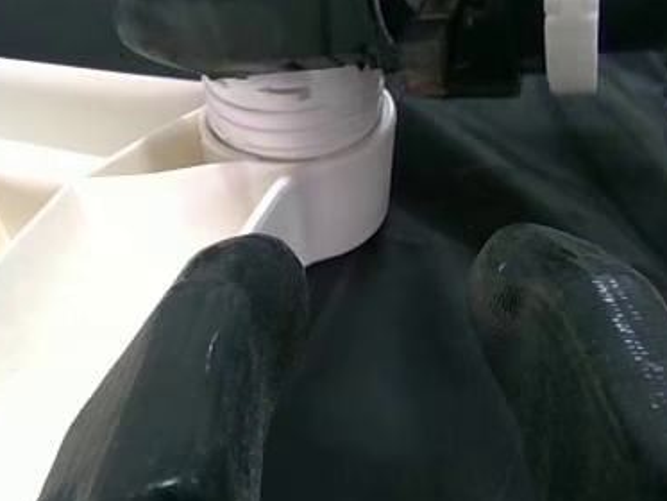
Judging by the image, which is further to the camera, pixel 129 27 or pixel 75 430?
pixel 129 27

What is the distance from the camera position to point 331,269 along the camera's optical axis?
0.200 m

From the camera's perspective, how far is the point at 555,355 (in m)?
0.073

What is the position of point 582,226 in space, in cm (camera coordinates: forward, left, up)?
(21.2, -7.1, 0.7)

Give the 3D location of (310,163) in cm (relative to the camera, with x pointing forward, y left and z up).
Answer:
(18.1, 0.6, 2.1)

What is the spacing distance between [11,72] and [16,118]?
0.55 inches

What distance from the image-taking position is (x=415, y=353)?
0.593ft

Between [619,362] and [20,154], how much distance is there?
0.649 ft

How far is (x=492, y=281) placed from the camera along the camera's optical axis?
0.095 m

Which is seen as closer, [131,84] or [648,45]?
[648,45]

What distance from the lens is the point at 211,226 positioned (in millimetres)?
180

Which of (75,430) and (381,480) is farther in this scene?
(381,480)

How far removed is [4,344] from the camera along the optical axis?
0.151 metres

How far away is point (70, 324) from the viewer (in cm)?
16.7

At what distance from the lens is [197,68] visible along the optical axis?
166 millimetres

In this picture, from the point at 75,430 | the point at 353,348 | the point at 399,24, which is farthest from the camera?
the point at 353,348

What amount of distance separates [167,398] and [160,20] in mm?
118

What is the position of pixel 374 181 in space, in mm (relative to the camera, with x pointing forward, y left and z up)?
(195, -11, 18)

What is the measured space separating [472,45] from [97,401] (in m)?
0.111

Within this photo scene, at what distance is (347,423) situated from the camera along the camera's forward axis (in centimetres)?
16.6

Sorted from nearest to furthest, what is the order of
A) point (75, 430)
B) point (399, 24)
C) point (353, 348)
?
point (75, 430) → point (399, 24) → point (353, 348)

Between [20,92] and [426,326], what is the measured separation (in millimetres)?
141
